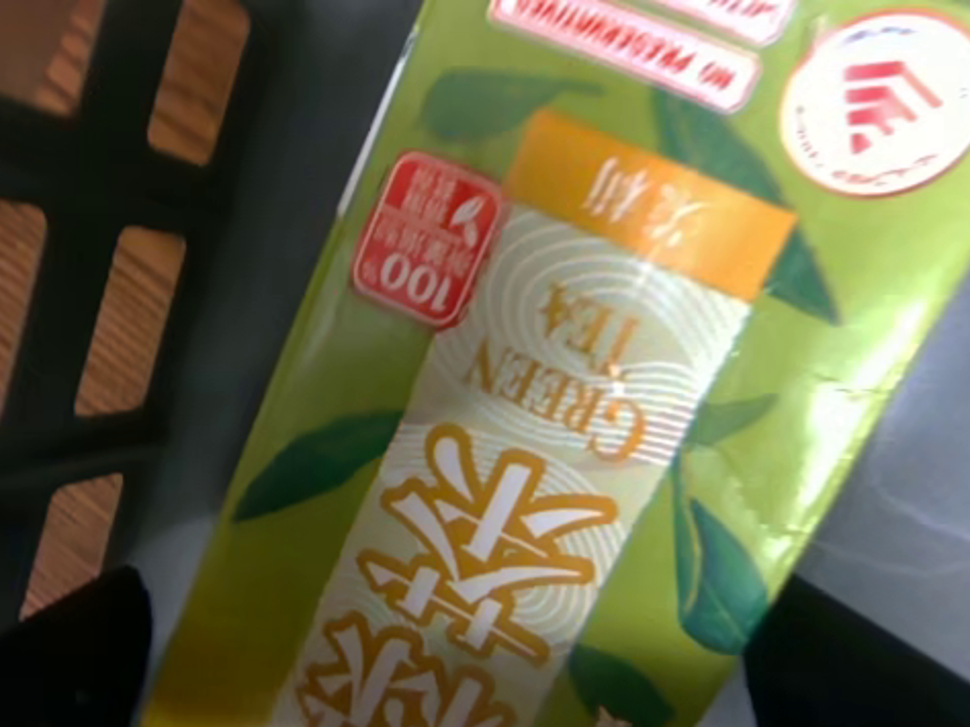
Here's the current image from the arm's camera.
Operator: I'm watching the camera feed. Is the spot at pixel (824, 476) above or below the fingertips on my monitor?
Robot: above
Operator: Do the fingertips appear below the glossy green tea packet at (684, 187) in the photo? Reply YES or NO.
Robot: YES
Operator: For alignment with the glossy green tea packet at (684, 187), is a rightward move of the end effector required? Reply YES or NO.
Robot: YES
